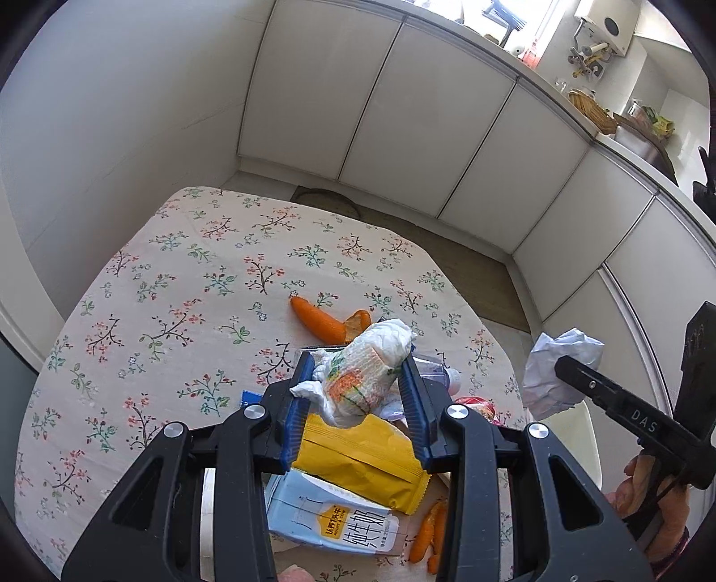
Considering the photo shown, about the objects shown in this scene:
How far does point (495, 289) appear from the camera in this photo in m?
0.992

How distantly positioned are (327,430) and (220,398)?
0.353ft

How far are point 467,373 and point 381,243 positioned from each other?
0.787ft

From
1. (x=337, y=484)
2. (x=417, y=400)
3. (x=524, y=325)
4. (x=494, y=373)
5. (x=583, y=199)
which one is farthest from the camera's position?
(x=524, y=325)

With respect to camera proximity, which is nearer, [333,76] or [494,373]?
[494,373]

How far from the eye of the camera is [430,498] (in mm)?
213

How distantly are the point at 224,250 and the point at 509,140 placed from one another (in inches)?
36.23

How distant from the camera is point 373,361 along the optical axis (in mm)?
107

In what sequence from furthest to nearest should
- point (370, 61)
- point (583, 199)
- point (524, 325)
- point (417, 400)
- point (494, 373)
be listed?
point (524, 325), point (583, 199), point (370, 61), point (494, 373), point (417, 400)

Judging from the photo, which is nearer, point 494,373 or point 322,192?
point 494,373

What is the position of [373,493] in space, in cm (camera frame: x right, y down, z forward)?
(1.2, 15.0, 16.8)

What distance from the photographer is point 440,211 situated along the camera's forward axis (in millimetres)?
979

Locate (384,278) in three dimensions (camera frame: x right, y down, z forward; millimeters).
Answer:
(37, -21, 391)

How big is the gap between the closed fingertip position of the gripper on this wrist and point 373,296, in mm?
230

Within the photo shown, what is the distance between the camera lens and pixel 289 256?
0.348 meters

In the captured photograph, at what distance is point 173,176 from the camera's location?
1.721 feet

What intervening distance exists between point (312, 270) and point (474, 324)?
260mm

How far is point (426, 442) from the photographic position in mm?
67

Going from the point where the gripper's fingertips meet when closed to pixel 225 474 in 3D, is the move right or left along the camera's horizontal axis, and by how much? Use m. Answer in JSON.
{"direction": "left", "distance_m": 0.031}

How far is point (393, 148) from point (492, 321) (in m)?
0.667

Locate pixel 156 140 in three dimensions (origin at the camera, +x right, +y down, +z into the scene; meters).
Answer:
(-0.420, -0.317, 0.394)

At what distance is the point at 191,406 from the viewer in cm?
20.1

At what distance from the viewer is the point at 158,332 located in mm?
229

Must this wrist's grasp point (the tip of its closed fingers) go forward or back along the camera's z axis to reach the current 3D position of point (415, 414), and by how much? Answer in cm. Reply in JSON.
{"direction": "back", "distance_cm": 5.0}

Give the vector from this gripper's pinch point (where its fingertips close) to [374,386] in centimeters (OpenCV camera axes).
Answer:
(0.7, 0.1, -2.9)

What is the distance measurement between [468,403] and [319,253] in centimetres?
26.6

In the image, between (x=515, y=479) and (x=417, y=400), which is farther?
(x=417, y=400)
